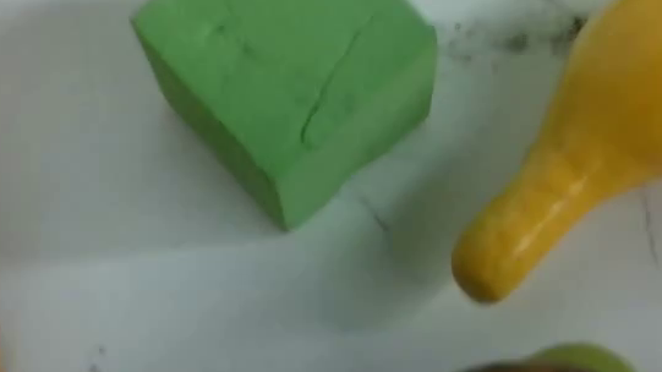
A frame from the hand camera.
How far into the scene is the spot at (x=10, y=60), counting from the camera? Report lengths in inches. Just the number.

8.5

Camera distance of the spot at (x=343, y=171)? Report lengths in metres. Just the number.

0.196

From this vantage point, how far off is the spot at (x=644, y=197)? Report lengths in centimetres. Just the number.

20.8

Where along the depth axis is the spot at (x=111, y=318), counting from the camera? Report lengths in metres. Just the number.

0.196

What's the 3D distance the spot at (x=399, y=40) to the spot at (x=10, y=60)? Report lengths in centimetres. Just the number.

8.3

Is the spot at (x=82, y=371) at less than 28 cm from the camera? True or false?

True

